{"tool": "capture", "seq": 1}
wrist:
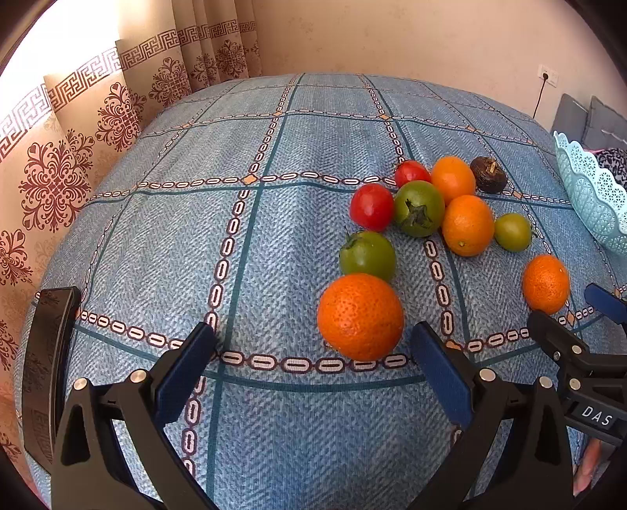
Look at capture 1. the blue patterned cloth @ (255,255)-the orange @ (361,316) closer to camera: The orange
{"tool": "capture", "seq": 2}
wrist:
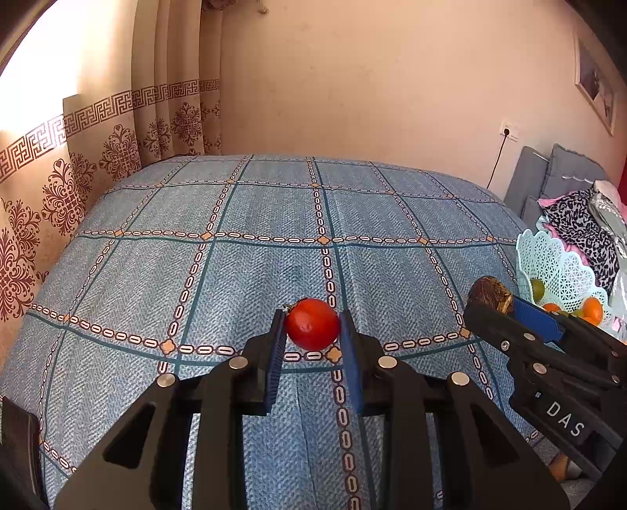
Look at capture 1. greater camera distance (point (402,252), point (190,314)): Point (402,252)
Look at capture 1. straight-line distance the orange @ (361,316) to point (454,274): 81 mm
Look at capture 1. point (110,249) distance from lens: 143 mm
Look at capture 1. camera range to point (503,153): 208 mm
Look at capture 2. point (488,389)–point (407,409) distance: 163 mm
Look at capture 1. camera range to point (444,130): 232 mm
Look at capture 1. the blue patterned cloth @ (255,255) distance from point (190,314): 51 mm
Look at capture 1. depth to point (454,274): 126 mm
